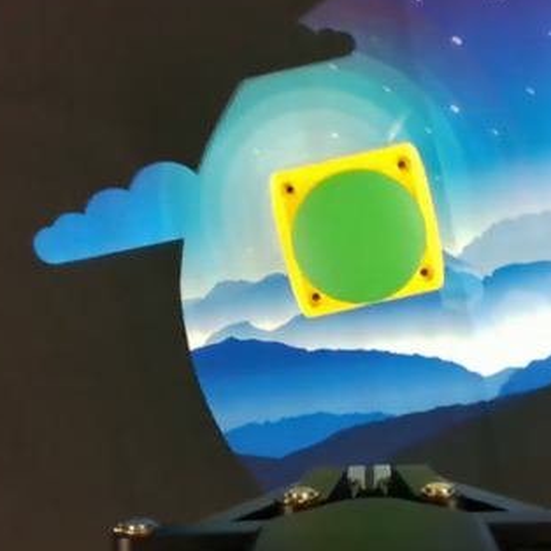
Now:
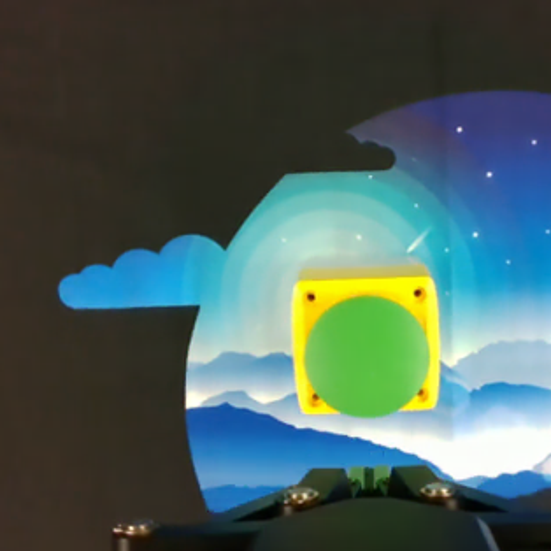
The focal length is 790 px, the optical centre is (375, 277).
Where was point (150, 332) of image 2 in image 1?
[137, 276]
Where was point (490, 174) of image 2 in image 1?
[455, 39]
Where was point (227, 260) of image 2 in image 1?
[201, 184]
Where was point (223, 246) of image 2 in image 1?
[194, 169]
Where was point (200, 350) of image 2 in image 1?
[193, 285]
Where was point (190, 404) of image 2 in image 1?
[193, 346]
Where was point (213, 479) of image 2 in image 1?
[233, 420]
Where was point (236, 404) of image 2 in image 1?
[240, 336]
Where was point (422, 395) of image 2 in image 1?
[425, 274]
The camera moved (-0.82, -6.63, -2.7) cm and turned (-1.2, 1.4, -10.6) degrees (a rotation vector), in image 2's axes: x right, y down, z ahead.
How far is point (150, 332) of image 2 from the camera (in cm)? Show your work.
Same point in image 1: (137, 276)
Lens distortion: small
Corrected for the turn = (137, 276) rotated by (1.2, -1.4, 10.6) degrees = (122, 214)
Disparity in y = 214 − 332 = -118 px
Pixels from centre = 214 − 277 = -63 px
Depth = (focal length × move down − pixels from centre × move ahead) / disparity = (790 × (-6.63) − (-63) × (-2.7)) / (-118) = (-5237.7 − 170.1) / (-118) = -5407.8 / (-118) = 45.8 cm
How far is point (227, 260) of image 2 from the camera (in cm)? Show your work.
Same point in image 1: (201, 184)
Lens distortion: small
Corrected for the turn = (201, 184) rotated by (1.2, -1.4, 10.6) degrees = (202, 134)
Disparity in y = 134 − 260 = -126 px
Pixels from centre = 134 − 277 = -143 px
Depth = (focal length × move down − pixels from centre × move ahead) / disparity = (790 × (-6.63) − (-143) × (-2.7)) / (-126) = (-5237.7 − 386.1) / (-126) = -5623.8 / (-126) = 44.6 cm
